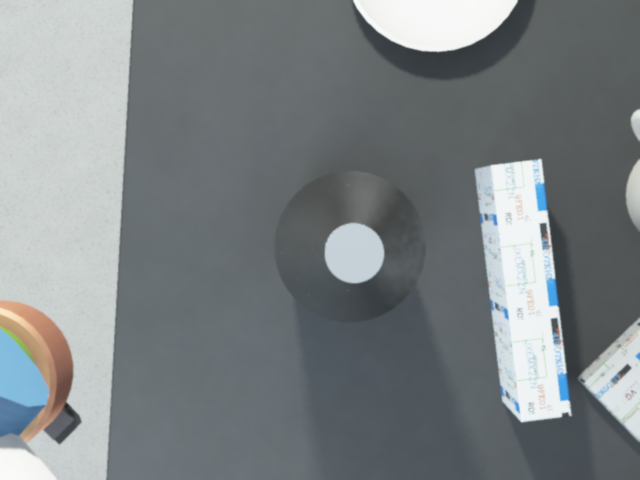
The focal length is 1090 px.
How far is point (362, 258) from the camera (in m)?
0.55
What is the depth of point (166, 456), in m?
0.87
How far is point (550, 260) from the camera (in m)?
0.78
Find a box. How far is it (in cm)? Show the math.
Position in the image: (523, 290)
Edge pixels: (508, 164), (538, 419)
Apparent span = sqrt((538 - 508)^2 + (419 - 164)^2) = 257 px
Real span: about 18.5 cm
Distance = focal length * real span / apparent span = 1090 * 18.5 / 257 = 78.5 cm
